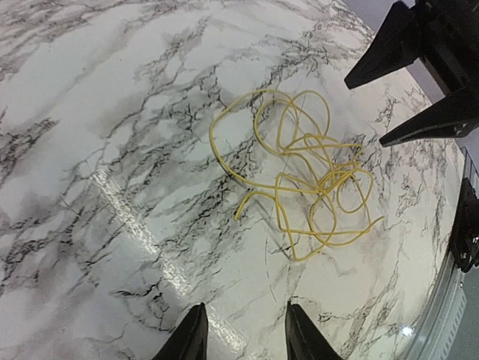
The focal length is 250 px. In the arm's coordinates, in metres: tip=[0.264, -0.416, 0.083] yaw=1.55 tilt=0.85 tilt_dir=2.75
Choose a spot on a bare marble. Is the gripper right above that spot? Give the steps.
Bare marble: pixel (120, 235)
Spot straight below the gripper: (206, 299)
Error right in the image ≈ -0.059 m
Error up in the image ≈ 0.040 m
Image right, in the arm's axes = (cos(yaw), sin(yaw)) = (cos(1.55), sin(1.55)) = (0.021, 1.000)
Image up, in the arm's axes = (-sin(yaw), cos(yaw)) = (-1.000, 0.021)
Move = error right × image right + error up × image up = -0.059 × (0.021, 1.000) + 0.040 × (-1.000, 0.021) = (-0.041, -0.058) m
New position = tip + move = (0.264, -0.416) + (-0.041, -0.058) = (0.223, -0.474) m
Distance to move = √((-0.041)² + (-0.058)²) = 0.071 m
Lined up (within 0.02 m)? 0.071 ≥ 0.02, so no
